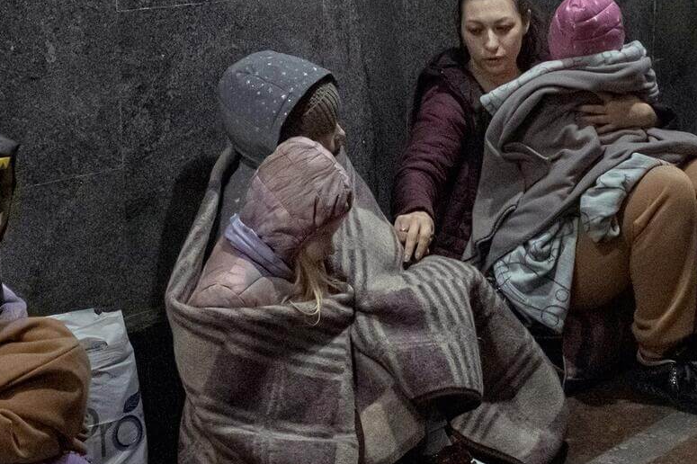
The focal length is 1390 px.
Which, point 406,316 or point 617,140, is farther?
point 617,140

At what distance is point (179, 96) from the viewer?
155 inches

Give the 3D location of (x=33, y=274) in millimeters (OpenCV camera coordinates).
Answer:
(-817, 110, 3665)

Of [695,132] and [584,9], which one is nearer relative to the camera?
[584,9]

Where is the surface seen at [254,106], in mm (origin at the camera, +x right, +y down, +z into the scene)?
(-241, -324, 3592)

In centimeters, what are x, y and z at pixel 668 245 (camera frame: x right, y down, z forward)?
(95, 4, 410)

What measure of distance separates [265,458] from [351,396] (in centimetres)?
26

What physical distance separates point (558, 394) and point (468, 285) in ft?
1.56

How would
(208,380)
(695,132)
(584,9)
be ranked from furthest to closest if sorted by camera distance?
(695,132)
(584,9)
(208,380)

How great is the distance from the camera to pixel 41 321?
2515mm

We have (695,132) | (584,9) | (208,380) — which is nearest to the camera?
(208,380)

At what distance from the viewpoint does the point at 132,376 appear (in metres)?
3.49

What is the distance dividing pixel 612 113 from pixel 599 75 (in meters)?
0.16

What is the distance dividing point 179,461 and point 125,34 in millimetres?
1156

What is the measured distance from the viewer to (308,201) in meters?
3.15

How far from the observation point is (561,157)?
4.20 m

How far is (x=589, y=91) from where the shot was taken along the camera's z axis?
420 cm

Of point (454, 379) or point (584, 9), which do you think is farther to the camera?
point (584, 9)

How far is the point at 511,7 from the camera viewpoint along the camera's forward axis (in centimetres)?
429

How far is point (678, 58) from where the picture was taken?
20.0 ft

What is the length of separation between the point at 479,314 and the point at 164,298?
0.89m

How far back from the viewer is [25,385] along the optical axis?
243cm

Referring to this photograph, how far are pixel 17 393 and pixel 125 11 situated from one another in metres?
1.60
